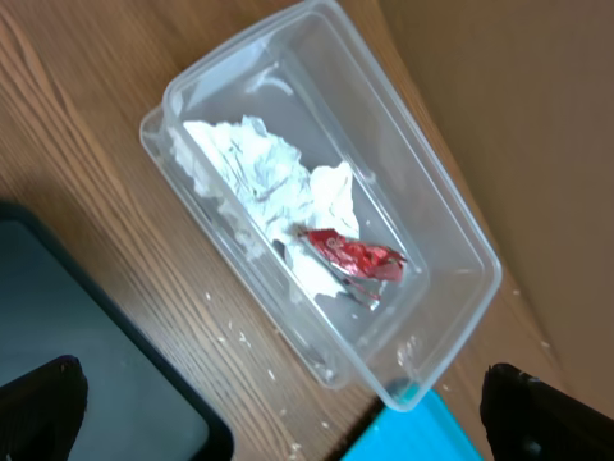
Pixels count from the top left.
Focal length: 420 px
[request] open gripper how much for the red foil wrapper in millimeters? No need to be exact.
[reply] 36 millimetres
